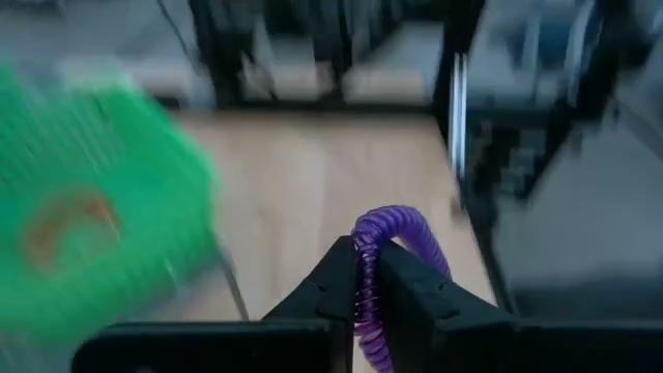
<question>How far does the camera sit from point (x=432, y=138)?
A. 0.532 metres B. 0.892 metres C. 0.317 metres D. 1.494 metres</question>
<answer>A. 0.532 metres</answer>
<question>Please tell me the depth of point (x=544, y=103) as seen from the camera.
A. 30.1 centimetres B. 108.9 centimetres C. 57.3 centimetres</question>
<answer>C. 57.3 centimetres</answer>
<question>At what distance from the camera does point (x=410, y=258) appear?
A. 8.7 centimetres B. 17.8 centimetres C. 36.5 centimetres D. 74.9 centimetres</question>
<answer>A. 8.7 centimetres</answer>
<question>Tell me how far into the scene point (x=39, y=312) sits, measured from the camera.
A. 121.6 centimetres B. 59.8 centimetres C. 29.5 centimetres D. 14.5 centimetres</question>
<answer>D. 14.5 centimetres</answer>
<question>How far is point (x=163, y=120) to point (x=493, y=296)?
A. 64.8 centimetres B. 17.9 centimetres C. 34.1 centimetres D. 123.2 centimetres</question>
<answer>C. 34.1 centimetres</answer>
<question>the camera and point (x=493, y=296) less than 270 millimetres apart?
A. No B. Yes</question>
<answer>A. No</answer>
